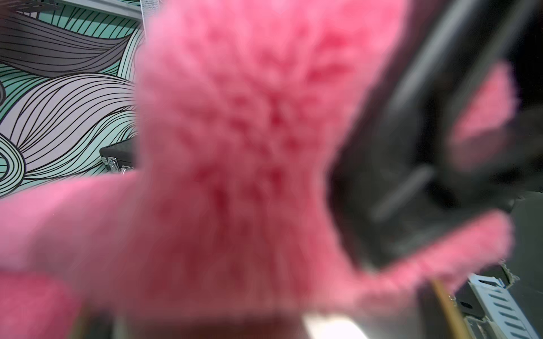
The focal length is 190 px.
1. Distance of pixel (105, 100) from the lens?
roughly 21.7 inches
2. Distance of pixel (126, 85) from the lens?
roughly 23.5 inches
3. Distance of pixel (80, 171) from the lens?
roughly 20.4 inches
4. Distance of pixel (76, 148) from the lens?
roughly 19.9 inches
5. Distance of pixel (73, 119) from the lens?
roughly 19.4 inches
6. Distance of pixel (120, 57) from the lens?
roughly 22.4 inches
